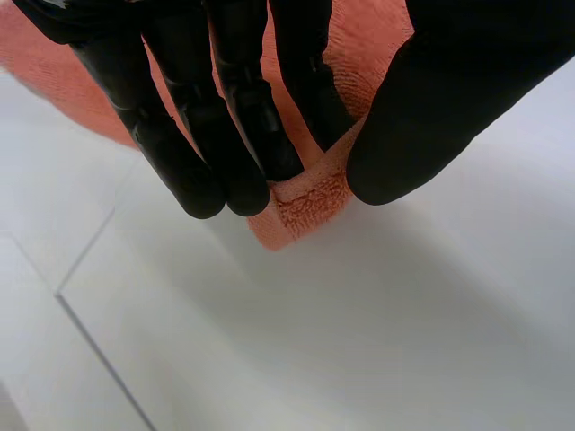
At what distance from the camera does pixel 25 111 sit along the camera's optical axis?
289 mm

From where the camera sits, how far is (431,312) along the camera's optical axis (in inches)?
6.75

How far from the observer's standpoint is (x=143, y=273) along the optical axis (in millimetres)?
225

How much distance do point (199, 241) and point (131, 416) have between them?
0.379 feet

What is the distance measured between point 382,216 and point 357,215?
0.50 inches

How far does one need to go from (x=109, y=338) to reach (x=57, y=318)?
4.6cm

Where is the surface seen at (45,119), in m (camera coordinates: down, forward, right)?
(-0.079, 0.280, -0.195)

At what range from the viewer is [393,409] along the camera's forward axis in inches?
6.73

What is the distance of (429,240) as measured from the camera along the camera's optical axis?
17.5cm

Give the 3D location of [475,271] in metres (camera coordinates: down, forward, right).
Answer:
(0.025, 0.168, 0.090)

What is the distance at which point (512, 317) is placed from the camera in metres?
0.162

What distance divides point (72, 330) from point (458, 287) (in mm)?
240

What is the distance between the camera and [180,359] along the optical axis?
0.685 ft

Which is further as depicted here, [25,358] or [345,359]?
[25,358]

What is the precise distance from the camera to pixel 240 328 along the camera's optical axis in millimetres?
200

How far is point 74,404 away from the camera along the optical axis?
0.744 feet

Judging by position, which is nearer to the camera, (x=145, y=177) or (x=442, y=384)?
(x=442, y=384)

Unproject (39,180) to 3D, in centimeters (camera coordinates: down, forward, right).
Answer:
(-2.9, 27.2, -19.3)

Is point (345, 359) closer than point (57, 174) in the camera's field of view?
Yes

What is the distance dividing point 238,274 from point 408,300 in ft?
0.307

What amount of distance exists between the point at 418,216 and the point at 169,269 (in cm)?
14.9
